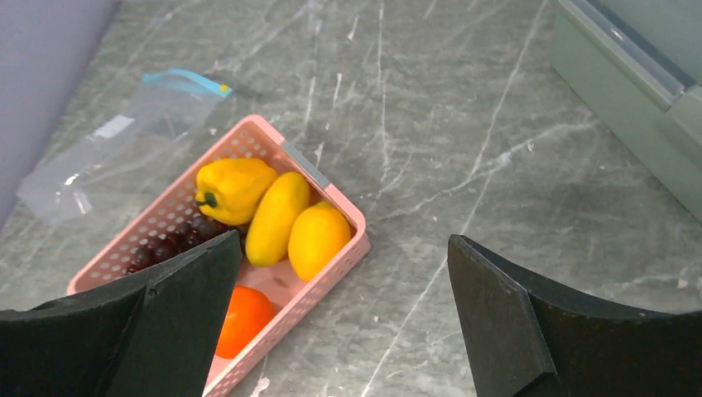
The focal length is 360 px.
Robot gripper question: is the yellow pepper within 17 cm of the fingertips in a straight line?
A. No B. Yes
Answer: A. No
Is the pink basket near 252,140 located at a straight-line distance of at most 19 cm from the gripper's fingertips?
A. Yes B. No
Answer: B. No
